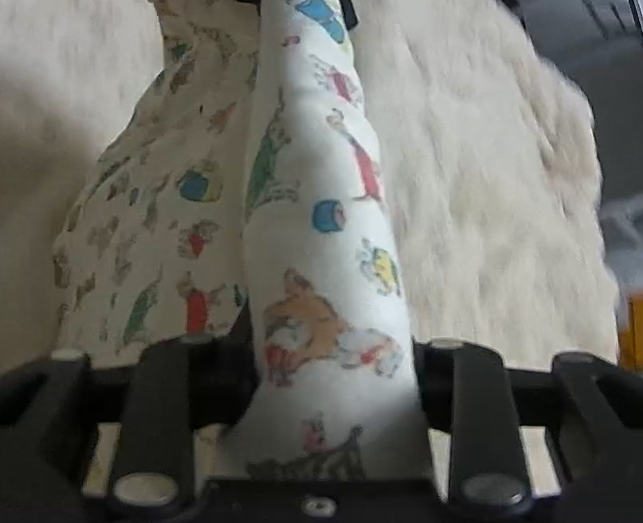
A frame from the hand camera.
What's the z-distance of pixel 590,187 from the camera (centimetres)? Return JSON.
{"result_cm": 122.7}
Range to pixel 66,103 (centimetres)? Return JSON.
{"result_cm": 41.0}
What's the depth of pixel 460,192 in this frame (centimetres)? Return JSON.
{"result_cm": 81.4}
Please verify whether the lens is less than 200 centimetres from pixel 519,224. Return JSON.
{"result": true}
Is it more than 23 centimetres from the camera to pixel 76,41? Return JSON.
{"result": true}
